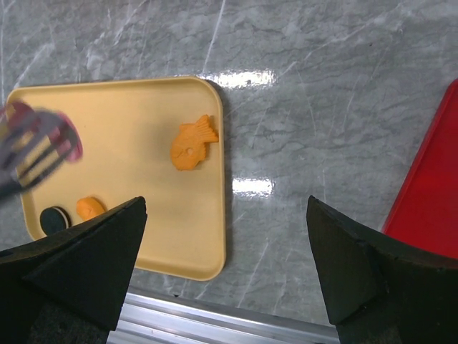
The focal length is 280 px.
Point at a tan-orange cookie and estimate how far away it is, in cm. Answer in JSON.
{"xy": [188, 150], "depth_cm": 28.5}
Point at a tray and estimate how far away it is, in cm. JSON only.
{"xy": [127, 121], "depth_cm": 32.0}
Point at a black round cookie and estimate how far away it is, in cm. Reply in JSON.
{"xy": [54, 220], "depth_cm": 37.7}
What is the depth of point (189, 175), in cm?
30.7
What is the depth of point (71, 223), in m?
0.384
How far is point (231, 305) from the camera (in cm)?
32.6
